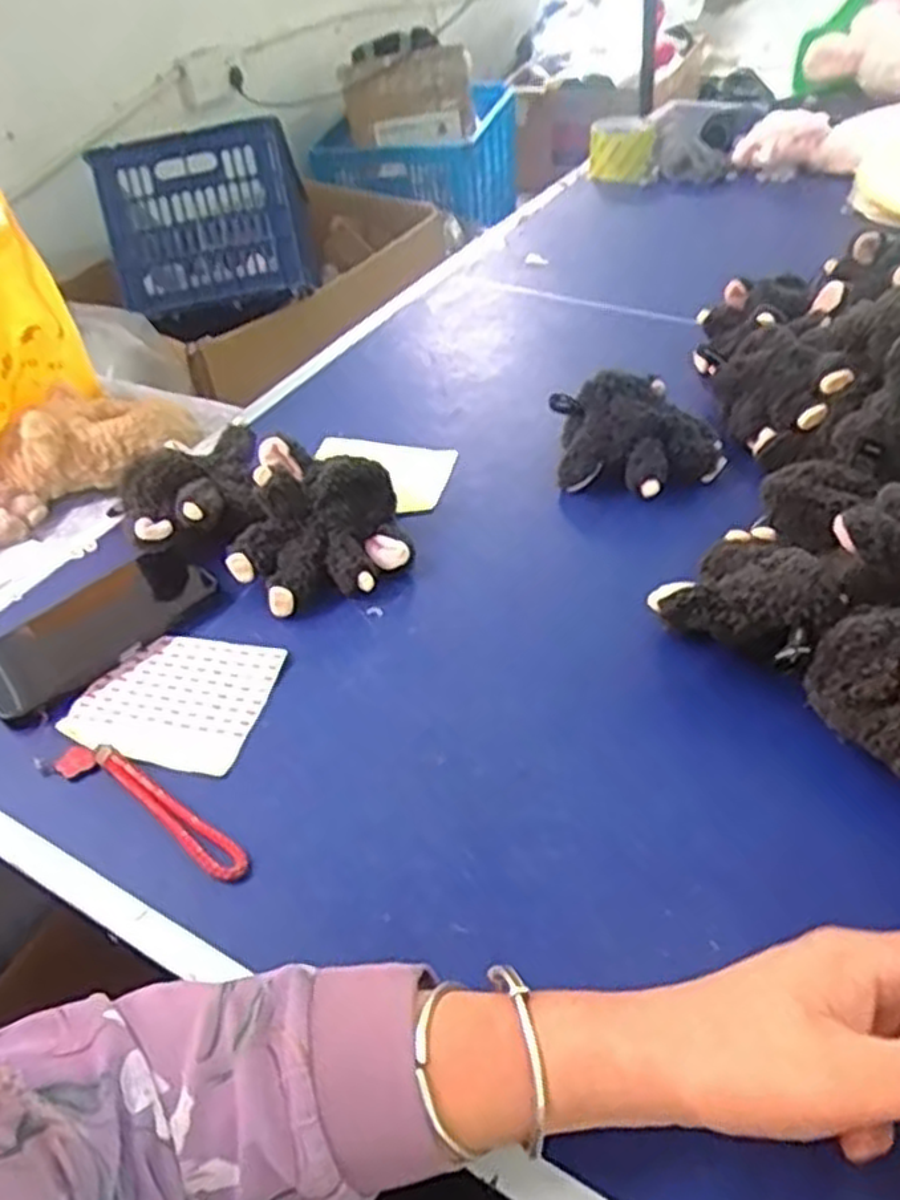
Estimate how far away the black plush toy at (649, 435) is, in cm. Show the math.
Endpoints: (559, 460), (727, 460)
Physical span ≈ 13.2 cm
Span in the image = 727 - 559 = 168 px
Focal length ≈ 880 px
Depth = focal length × physical span / span in the image = 880 × 13.2 / 168 = 69.1 cm
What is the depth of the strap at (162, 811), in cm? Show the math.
Endpoints: (67, 749), (250, 871)
Physical span ≈ 12.4 cm
Span in the image = √((250 - 67)² + (871 - 749)²) = 220 px
Depth = focal length × physical span / span in the image = 880 × 12.4 / 220 = 49.6 cm
